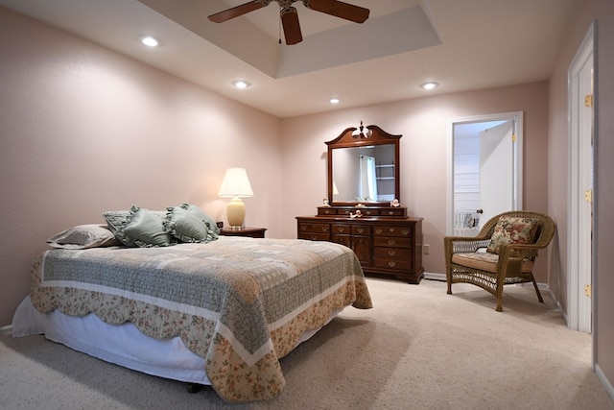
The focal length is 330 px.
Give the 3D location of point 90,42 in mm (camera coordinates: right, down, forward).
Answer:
(-1857, -1392, 2852)

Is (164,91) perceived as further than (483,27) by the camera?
Yes

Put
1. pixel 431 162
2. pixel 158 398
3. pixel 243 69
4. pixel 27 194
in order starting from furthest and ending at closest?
pixel 431 162
pixel 243 69
pixel 27 194
pixel 158 398

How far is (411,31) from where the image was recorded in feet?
9.87

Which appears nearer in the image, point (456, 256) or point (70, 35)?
point (70, 35)

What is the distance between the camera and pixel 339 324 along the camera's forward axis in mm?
2674

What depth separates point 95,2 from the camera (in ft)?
7.56

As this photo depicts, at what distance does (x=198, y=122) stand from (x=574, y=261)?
385cm

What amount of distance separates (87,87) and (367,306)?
2.99m

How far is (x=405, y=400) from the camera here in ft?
5.41

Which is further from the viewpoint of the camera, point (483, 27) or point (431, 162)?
point (431, 162)

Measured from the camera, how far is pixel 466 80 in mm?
3760

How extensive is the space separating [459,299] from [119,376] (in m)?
2.98

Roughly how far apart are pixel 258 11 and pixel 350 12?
130 centimetres

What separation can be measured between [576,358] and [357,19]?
256cm

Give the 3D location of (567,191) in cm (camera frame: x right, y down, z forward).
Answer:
(208, -11, 265)

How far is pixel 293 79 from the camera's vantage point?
12.2ft

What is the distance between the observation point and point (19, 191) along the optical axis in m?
2.44

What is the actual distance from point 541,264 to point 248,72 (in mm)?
3872

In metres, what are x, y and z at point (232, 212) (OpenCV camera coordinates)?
(-0.87, 0.09, 3.91)

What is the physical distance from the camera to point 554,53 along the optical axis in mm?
3088

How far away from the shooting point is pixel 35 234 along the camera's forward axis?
2531mm

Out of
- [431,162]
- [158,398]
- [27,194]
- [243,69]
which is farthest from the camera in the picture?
[431,162]
